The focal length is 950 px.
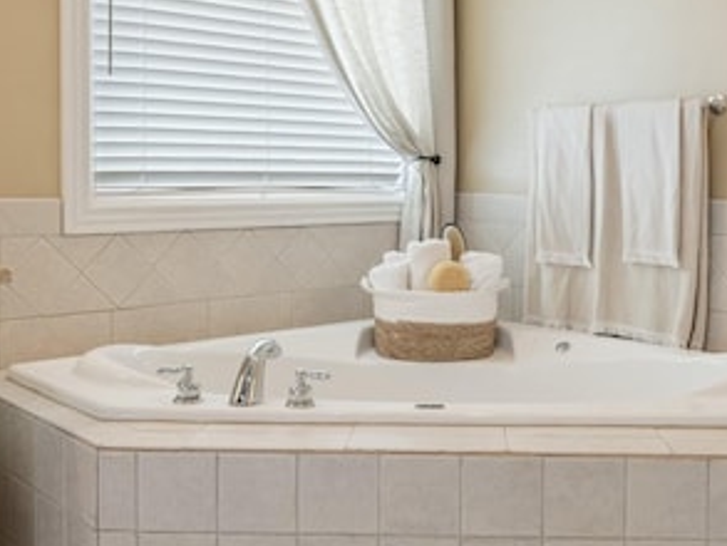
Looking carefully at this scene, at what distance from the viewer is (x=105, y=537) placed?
1919 millimetres

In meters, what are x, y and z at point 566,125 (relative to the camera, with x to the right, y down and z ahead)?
(0.65, -0.47, 2.98)

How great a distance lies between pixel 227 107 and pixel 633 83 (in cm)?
130

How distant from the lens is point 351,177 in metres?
3.41

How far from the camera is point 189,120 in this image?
9.83ft

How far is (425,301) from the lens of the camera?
9.17ft

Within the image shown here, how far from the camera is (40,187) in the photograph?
8.71ft

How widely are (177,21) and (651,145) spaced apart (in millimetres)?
1502

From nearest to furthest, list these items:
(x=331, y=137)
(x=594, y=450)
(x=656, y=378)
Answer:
(x=594, y=450), (x=656, y=378), (x=331, y=137)

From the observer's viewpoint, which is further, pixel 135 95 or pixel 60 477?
pixel 135 95

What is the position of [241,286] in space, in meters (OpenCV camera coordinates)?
(-0.38, 0.04, 3.07)

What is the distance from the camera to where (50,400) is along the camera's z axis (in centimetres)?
226

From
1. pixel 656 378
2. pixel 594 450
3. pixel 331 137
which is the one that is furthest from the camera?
pixel 331 137

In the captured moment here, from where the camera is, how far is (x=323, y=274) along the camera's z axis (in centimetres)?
327

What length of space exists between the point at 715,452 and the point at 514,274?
1.56m

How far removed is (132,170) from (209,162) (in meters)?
0.27

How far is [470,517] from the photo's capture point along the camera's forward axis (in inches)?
72.6

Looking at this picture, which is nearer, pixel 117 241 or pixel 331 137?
pixel 117 241

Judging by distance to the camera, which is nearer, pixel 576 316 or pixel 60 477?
pixel 60 477

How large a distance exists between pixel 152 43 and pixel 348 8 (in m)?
0.67

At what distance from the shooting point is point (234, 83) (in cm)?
310

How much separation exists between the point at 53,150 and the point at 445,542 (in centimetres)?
155

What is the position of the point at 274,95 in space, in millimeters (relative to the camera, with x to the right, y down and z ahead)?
(-300, -603, 3199)
